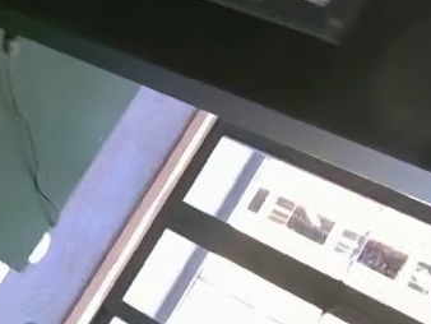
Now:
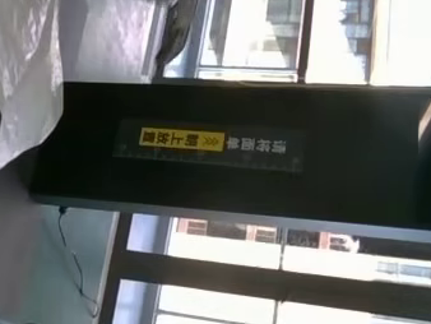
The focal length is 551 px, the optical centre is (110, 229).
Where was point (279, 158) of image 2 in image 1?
[309, 13]
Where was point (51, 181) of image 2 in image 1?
out of view
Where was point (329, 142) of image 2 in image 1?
[411, 3]
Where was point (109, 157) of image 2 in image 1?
out of view
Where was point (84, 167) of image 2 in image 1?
out of view
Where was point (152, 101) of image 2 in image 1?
out of view
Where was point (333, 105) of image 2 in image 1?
out of view
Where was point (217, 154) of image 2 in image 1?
out of view
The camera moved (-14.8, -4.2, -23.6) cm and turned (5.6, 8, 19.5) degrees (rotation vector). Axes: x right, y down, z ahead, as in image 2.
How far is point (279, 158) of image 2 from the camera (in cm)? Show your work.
Match in image 1: (309, 13)
Lens distortion: small
Without the rotation = (309, 13) rotated by (-5.6, -8, -19.5) degrees = (153, 40)
Parallax in x = 153 − 279 = -126 px
Pixels from centre = 153 − 110 = 43 px
Depth = (focal length × move right − pixels from centre × move ahead) / parallax = (551 × (-14.8) − 43 × (-23.6)) / (-126) = (-8154.8 − (-1014.8)) / (-126) = -7140 / (-126) = 56.7 cm
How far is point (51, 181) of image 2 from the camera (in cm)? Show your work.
Match in image 1: out of view, so can't triangulate
Estimated depth ≈ 63.3 cm
